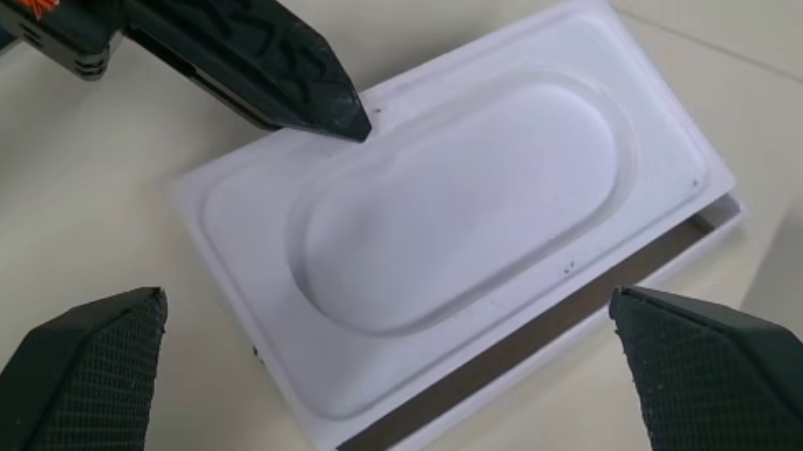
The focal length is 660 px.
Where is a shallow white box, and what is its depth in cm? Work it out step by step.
Location: (402, 272)
Endpoints: (374, 87), (552, 355)
Size in pixels = sqrt((552 - 374)^2 + (355 - 87)^2) = 322 px
Real size: about 9.6 cm
Distance = focal length * real size / size in pixels = 660 * 9.6 / 322 = 19.7 cm
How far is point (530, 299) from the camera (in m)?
0.190
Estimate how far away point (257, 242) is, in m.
0.183
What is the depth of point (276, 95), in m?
0.171
